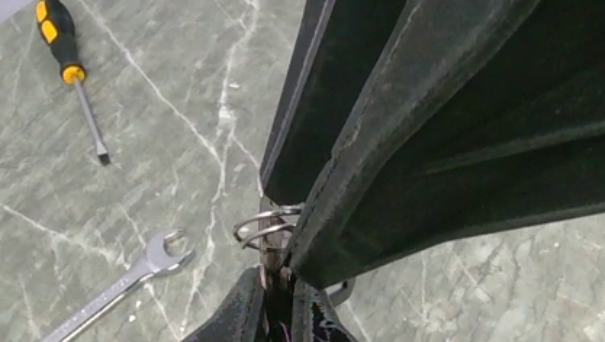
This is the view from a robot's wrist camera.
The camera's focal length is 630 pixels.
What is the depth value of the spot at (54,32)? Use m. 0.552m
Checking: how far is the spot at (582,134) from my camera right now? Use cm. 9.3cm
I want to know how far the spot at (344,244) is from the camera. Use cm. 11.3cm
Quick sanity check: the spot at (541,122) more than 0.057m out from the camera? yes
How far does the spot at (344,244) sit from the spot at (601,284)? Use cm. 31.5cm
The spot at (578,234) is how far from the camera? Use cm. 39.3cm
